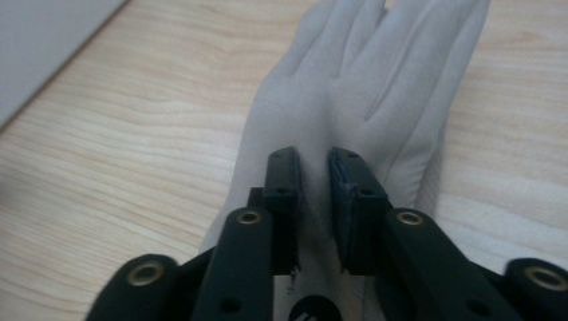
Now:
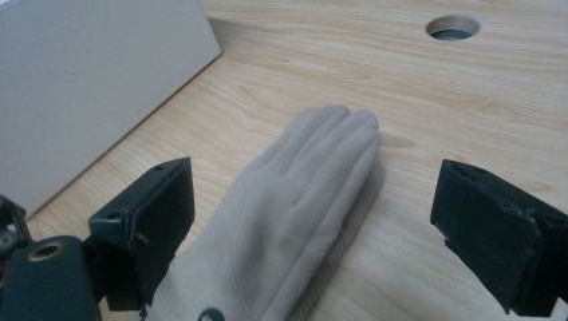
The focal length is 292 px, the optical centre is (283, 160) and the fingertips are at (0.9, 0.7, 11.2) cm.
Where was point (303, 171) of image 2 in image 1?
[372, 65]
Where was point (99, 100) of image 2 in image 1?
out of view
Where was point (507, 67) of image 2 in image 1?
out of view
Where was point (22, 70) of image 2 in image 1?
out of view
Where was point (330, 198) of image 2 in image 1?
[421, 101]
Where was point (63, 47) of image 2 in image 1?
out of view
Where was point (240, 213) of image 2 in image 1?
[289, 141]
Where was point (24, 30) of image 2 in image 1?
out of view
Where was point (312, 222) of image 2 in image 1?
[398, 141]
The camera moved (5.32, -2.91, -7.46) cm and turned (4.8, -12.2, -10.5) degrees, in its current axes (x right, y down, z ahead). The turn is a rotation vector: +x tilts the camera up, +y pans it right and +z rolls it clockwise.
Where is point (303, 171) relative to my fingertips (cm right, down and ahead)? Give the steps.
Match in image 1: (372, 65)
Lens distortion: small
Without the rotation = (372, 65) rotated by (-4.8, 12.2, 10.5) degrees = (458, 108)
Shift in x = 458 - 303 = 155 px
Pixels from centre = 458 - 283 = 175 px
Depth = (focal length * move right - pixels from centre * move ahead) / shift = (292 * 5.32 - 175 * (-7.46)) / 155 = (1553.44 - (-1305.5)) / 155 = 2858.94 / 155 = 18.4 cm
Right of the camera = (x - centre x) * depth / focal length = (303 - 283) * 18.4 / 292 = 1.3 cm
Down from the camera = (y - centre y) * depth / focal length = (171 - 160) * 18.4 / 292 = 0.7 cm
From the fingertips = (right, down, depth) - fingertips = (1.3, 0.7, 18.4) - (0.9, 0.7, 11.2) = (0.4, 0.0, 7.2) cm
Would closing now pinch that exact spot? no
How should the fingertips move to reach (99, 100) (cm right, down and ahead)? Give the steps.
Match in image 1: out of view, so can't triangulate
Estimated depth: about 28.2 cm
Right of the camera = (x - centre x) * depth / focal length = (99 - 283) * 28.2 / 292 = -17.8 cm
Down from the camera = (y - centre y) * depth / focal length = (100 - 160) * 28.2 / 292 = -5.8 cm
From the fingertips = (right, down, depth) - fingertips = (-17.8, -5.8, 28.2) - (0.9, 0.7, 11.2) = (-18.7, -6.5, 17.0) cm
Would closing now pinch that exact spot? no
